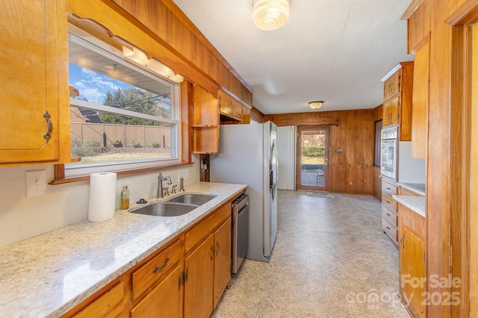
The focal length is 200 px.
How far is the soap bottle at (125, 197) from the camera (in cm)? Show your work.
Edges: (124, 185), (124, 209)
Real size: about 18.3 cm
Apparent size = 209 - 185 = 24 px
Distance from the camera = focal length * real size / apparent size = 200 * 18.3 / 24 = 152.5 cm
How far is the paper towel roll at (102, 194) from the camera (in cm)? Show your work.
Edges: (103, 172), (100, 222)
Real size: about 30.6 cm
Apparent size = sqrt((103 - 100)^2 + (222 - 172)^2) = 50 px
Distance from the camera = focal length * real size / apparent size = 200 * 30.6 / 50 = 122.4 cm
